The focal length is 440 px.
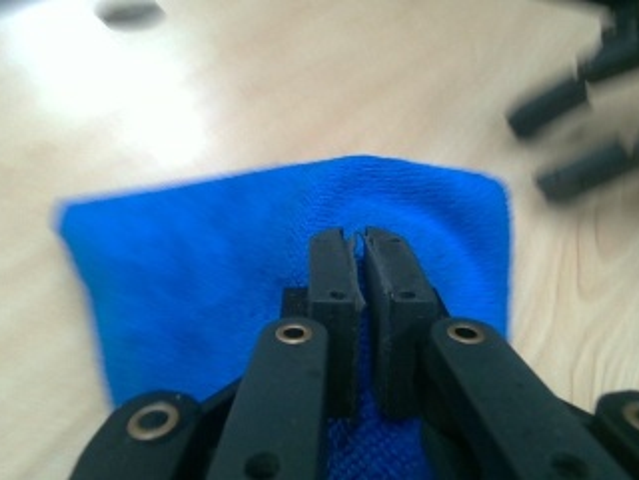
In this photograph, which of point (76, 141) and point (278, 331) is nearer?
point (278, 331)

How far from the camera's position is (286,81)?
296 millimetres

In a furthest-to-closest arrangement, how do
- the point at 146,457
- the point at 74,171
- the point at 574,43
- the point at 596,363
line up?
the point at 574,43 → the point at 74,171 → the point at 596,363 → the point at 146,457

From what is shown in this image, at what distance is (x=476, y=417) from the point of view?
2.17 inches

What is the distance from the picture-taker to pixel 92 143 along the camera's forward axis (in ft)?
0.821

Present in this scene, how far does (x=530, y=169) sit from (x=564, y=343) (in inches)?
4.27

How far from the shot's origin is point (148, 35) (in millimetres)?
332

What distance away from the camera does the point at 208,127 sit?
262mm

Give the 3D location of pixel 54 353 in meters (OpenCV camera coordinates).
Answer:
(-0.106, 0.045, 0.170)

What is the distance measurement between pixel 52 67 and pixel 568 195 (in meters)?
0.338

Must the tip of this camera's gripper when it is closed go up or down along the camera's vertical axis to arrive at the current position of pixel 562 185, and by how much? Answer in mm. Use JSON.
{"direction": "up", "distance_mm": 34}

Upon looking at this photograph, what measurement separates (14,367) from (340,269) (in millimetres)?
152

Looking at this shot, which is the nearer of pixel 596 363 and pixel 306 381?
pixel 306 381

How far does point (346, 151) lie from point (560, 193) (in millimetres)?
113

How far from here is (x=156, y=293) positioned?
16.3 centimetres

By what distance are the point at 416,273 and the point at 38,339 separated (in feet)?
0.532

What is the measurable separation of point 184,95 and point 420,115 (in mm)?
154

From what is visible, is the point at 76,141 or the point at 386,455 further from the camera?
the point at 76,141

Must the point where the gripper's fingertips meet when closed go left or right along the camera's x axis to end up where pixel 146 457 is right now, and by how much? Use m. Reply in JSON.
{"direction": "left", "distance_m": 0.028}

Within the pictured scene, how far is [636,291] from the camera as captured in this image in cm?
19.7

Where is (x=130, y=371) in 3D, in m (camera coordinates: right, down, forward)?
(-0.064, 0.045, 0.145)

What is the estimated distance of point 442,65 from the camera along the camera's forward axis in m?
0.315

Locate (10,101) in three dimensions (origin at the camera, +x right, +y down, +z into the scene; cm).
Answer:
(-20.0, -9.0, 27.4)

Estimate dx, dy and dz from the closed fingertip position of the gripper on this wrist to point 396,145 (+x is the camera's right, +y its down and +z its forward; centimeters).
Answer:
(3.8, -6.3, 14.3)

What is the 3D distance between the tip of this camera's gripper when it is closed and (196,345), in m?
0.064

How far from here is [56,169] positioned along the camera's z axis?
236mm

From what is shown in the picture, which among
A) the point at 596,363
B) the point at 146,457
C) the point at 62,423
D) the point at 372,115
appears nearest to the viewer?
the point at 146,457
